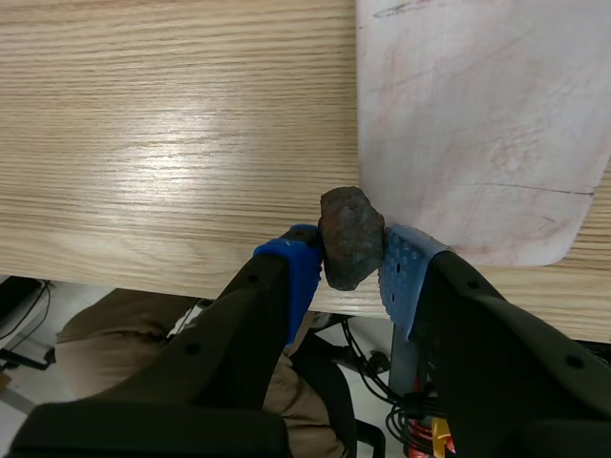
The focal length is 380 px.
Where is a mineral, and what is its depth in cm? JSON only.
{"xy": [350, 237], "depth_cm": 12.6}
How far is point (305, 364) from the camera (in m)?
0.656
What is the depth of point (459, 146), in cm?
10.0
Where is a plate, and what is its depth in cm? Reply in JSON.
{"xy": [477, 114], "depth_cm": 9.4}
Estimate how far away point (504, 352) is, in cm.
8.1
